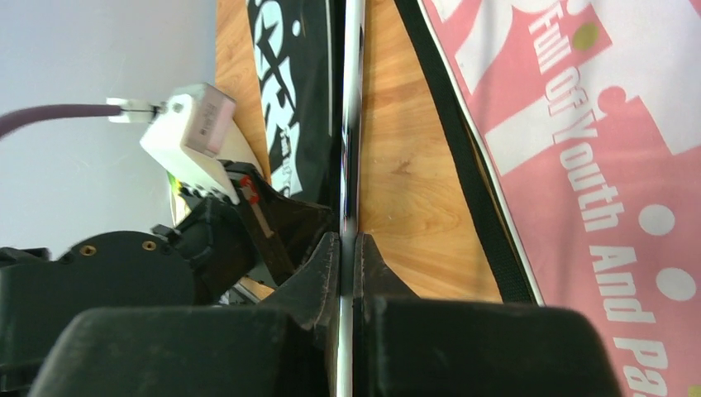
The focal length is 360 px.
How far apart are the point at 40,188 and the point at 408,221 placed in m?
0.725

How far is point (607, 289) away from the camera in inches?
6.07

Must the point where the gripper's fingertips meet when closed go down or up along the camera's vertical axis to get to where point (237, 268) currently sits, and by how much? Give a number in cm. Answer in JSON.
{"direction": "down", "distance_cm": 3.1}

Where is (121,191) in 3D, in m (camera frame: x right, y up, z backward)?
(-0.469, 0.011, -0.730)

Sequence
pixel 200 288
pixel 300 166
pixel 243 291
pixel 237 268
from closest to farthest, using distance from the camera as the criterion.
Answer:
pixel 200 288 < pixel 237 268 < pixel 300 166 < pixel 243 291

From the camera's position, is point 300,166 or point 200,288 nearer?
point 200,288

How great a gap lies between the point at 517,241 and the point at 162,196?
0.765 meters

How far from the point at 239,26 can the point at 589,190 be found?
645 millimetres

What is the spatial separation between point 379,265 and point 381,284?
1.4 centimetres

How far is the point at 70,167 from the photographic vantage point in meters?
0.679

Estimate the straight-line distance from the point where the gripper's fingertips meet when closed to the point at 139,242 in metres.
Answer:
0.086

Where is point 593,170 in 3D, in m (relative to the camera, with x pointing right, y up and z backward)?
(0.112, 0.012, -0.159)

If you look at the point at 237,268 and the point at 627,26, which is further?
the point at 237,268

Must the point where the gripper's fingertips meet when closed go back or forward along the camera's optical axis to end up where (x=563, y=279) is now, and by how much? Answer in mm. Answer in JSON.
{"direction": "forward", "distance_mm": 23}

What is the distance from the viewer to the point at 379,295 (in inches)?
3.20

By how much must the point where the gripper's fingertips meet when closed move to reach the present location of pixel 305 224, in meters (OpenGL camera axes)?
(-0.030, -0.006, -0.156)

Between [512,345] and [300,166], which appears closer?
[512,345]

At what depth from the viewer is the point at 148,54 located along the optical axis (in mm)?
737

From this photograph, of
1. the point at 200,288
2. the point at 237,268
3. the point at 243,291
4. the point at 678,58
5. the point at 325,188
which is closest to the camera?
the point at 678,58

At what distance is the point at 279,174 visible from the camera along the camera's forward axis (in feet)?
1.423

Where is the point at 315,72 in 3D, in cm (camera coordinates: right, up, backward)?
(-3.3, 12.8, -36.6)

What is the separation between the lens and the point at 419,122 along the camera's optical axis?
0.918 ft

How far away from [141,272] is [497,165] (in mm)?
192

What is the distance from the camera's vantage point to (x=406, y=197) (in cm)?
29.2

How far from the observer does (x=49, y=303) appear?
5.18 inches

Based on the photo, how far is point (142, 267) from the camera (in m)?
0.153

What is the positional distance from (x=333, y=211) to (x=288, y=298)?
25.8cm
